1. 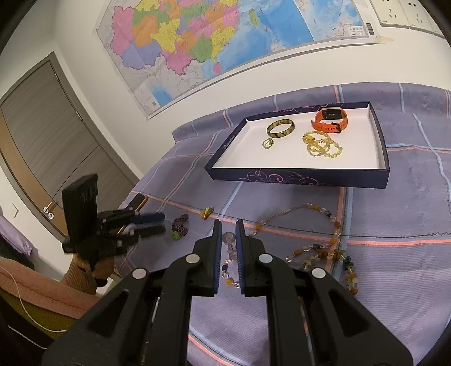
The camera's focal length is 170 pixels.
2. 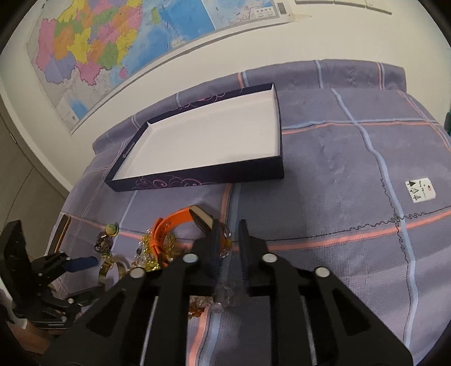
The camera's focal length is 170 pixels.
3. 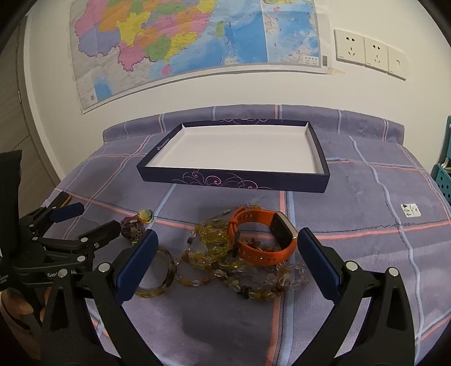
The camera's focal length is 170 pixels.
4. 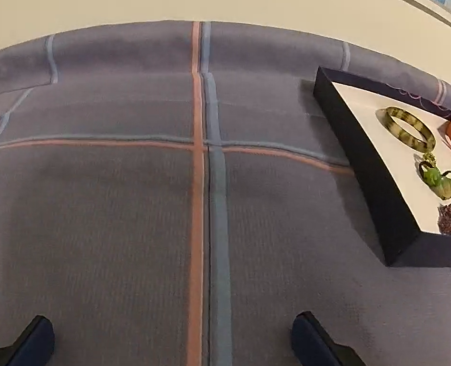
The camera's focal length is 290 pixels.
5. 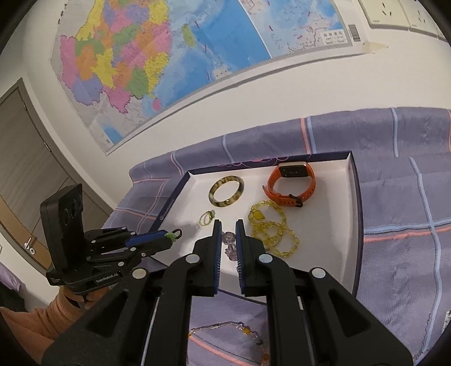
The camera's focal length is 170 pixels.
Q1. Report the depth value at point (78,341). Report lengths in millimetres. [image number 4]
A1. 91 millimetres.

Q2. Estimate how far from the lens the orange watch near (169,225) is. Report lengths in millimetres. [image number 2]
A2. 163 millimetres.

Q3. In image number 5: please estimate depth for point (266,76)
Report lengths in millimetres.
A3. 241 millimetres.

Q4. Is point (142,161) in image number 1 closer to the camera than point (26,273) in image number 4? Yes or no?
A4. No.

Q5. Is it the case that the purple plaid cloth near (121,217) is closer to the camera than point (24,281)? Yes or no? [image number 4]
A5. No.

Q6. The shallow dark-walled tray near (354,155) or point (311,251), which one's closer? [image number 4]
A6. Point (311,251).

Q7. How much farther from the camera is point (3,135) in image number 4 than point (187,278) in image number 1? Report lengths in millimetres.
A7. 113 millimetres.

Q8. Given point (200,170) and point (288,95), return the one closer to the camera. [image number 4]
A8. Point (200,170).

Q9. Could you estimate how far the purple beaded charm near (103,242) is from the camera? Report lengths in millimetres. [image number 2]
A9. 190 millimetres.

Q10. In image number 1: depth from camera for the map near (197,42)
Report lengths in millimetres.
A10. 374 millimetres.

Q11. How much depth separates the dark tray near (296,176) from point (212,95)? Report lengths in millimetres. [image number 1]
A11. 297 millimetres.

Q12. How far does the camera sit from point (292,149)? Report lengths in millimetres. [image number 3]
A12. 299 millimetres.

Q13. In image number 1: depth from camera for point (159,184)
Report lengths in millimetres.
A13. 447 millimetres.

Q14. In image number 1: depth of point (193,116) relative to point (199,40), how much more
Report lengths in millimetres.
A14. 263 millimetres.

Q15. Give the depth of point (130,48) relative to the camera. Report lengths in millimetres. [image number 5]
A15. 252 millimetres.

